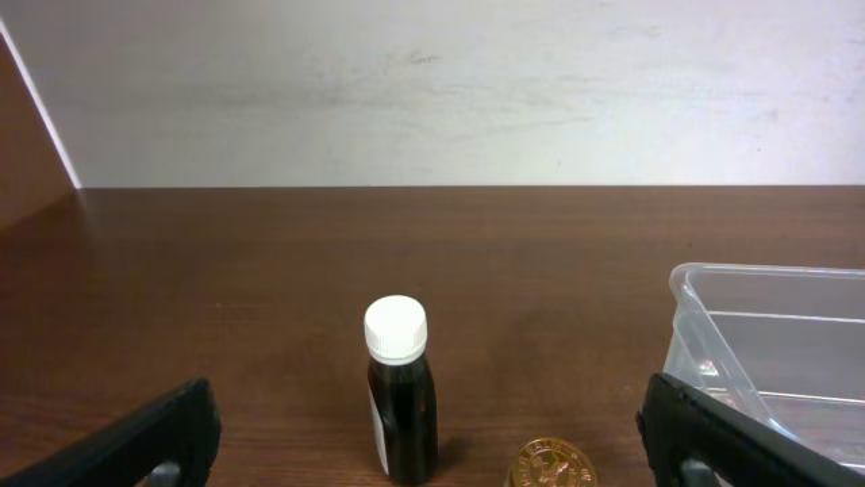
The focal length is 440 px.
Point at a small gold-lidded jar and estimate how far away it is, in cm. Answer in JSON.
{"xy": [550, 464], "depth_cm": 20.5}
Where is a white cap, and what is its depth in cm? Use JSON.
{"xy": [396, 329], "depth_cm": 20.3}
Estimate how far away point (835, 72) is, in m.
0.534
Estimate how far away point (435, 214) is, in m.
0.551
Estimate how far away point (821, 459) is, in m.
0.060
